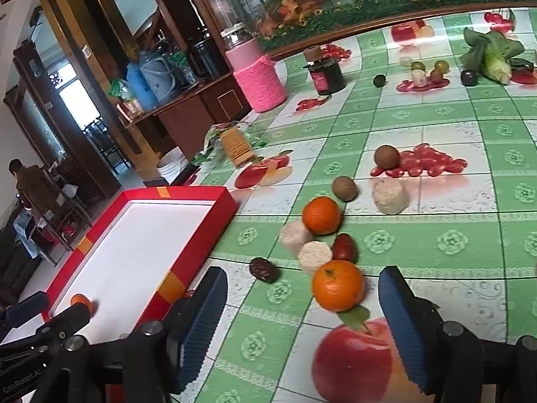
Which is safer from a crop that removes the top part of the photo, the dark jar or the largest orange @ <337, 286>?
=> the largest orange
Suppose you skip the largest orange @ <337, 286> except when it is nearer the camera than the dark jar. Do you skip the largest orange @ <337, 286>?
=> no
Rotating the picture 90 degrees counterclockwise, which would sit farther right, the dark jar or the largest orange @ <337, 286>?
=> the largest orange
